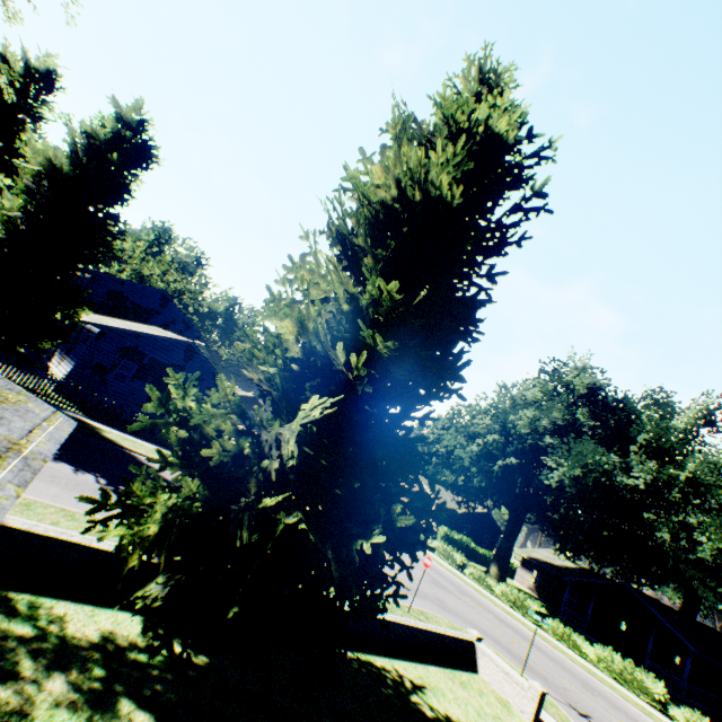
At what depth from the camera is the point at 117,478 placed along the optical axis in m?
13.5

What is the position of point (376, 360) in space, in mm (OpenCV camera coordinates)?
(316, -12, 7496)

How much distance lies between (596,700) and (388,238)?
2237cm

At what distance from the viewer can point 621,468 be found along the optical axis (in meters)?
28.2

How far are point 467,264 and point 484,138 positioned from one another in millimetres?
3350

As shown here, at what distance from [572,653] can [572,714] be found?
12.2m

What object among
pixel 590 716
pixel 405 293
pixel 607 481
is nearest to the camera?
pixel 405 293

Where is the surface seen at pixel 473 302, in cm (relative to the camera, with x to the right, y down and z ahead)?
(277, -144, 892)

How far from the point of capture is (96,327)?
874 inches

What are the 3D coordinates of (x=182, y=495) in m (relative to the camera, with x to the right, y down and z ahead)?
(-2.85, 2.15, 5.75)

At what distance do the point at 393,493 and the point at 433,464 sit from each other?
117ft

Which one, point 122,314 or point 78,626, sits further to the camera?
point 122,314

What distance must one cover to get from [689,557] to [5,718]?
61.2m

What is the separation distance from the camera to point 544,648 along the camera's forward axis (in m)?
21.1

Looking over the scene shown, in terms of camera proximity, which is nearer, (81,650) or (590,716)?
(81,650)

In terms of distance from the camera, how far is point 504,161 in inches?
354

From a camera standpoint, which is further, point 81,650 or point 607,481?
point 607,481

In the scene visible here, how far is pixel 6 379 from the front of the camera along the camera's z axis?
13.2 feet

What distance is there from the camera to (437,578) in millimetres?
24922

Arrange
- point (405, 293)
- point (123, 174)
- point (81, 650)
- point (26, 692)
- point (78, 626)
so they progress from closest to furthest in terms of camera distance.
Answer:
1. point (26, 692)
2. point (81, 650)
3. point (78, 626)
4. point (405, 293)
5. point (123, 174)

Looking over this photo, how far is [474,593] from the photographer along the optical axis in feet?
86.0

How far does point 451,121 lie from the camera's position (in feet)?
29.6

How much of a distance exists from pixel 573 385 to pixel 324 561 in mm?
35753
